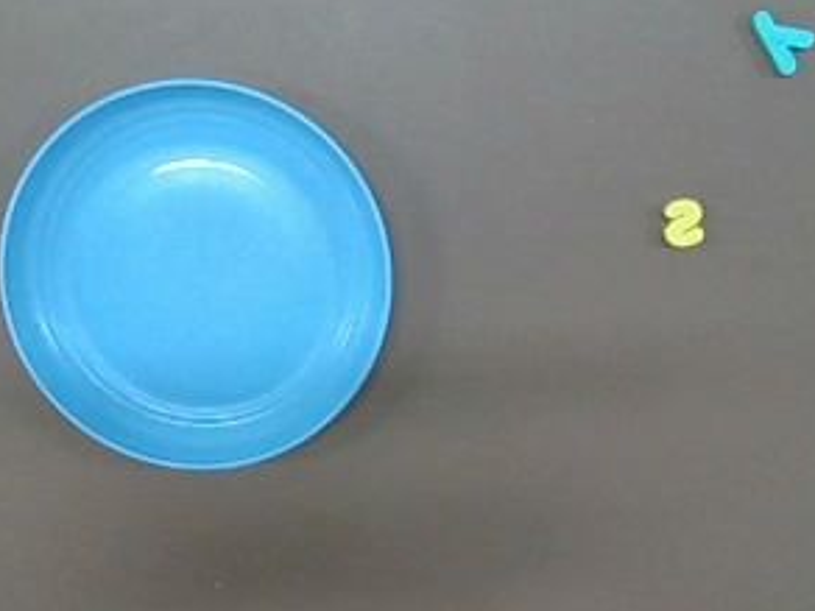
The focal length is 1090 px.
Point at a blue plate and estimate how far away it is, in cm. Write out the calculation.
Location: (196, 258)
Edge pixels: (1, 274), (389, 274)
Span in pixels = 389 - 1 = 388 px
Actual span ≈ 19.6 cm
Depth = focal length × actual span / span in pixels = 1090 × 19.6 / 388 = 55.1 cm
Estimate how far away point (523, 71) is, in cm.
54.6
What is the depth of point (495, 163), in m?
0.557
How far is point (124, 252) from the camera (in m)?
0.558
